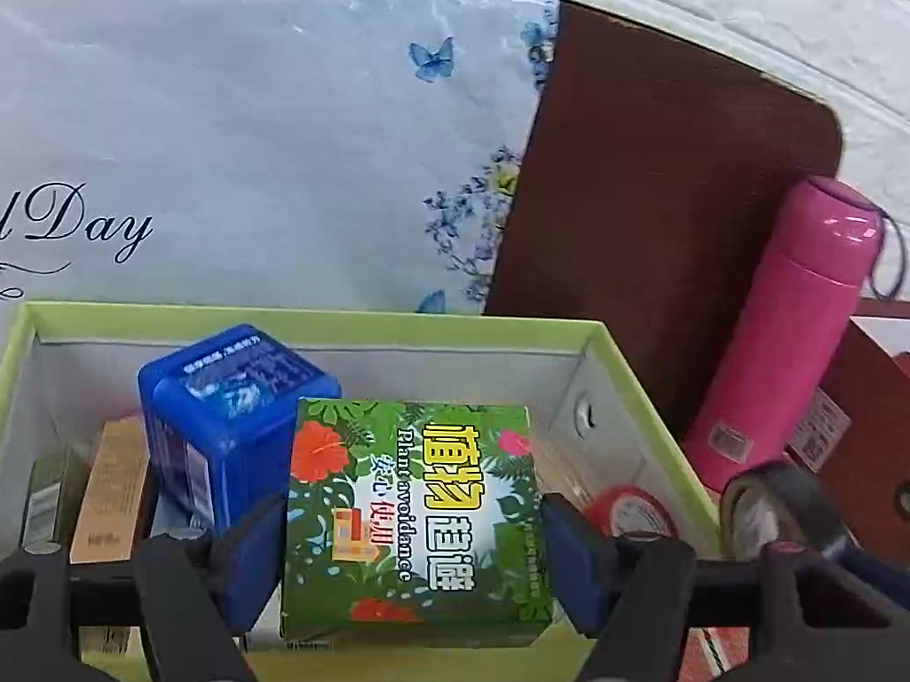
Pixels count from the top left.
If the picture stays fixed, which way must the frame move to put the upright blue container at (x=228, y=420) in the centre, right or left? left
If the robot turns its camera a little to the right, does the red roll at (x=628, y=513) move toward the middle of the view? yes
